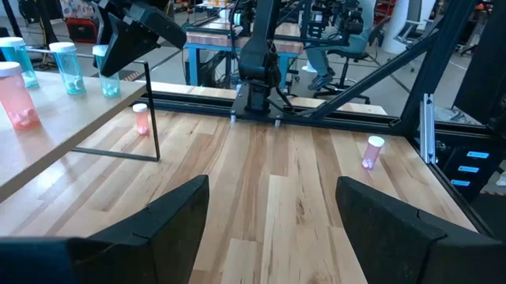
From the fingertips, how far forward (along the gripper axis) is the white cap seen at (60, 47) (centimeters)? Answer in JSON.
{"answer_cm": 24.0}
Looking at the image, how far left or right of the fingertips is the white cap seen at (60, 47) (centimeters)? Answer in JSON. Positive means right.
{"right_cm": -25.3}
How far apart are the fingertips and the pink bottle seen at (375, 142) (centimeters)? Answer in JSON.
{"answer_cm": 41.3}
